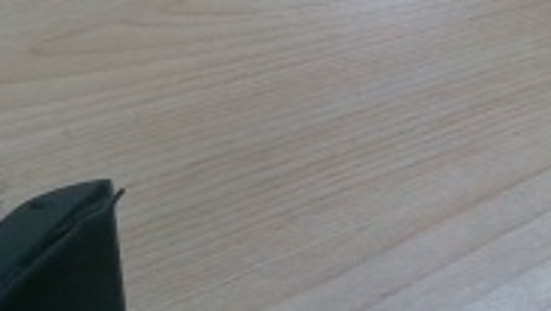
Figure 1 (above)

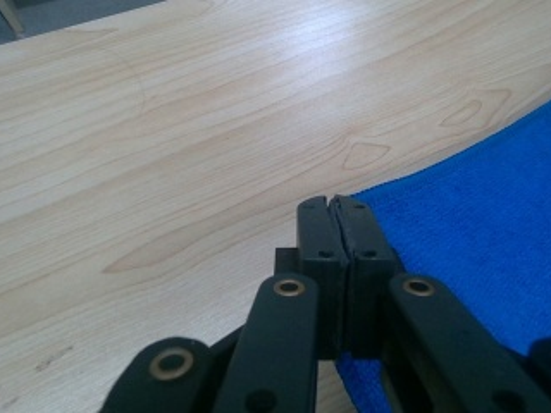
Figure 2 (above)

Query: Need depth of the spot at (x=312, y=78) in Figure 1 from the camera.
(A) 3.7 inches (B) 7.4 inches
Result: B
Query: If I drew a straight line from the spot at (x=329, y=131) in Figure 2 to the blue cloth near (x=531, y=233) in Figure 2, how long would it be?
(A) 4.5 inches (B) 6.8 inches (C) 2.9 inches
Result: A
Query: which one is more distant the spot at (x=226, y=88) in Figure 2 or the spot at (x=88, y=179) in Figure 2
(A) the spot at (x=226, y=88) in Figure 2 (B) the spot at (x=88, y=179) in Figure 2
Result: A
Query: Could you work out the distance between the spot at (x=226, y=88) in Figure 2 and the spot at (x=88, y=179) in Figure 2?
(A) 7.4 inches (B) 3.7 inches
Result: B
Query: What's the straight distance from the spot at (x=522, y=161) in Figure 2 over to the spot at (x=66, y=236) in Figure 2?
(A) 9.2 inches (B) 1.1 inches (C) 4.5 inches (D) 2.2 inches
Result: A
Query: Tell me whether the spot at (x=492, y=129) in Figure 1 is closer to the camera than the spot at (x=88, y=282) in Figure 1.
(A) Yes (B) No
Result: B
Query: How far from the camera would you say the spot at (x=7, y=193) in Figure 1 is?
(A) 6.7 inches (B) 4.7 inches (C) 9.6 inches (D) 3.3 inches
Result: A
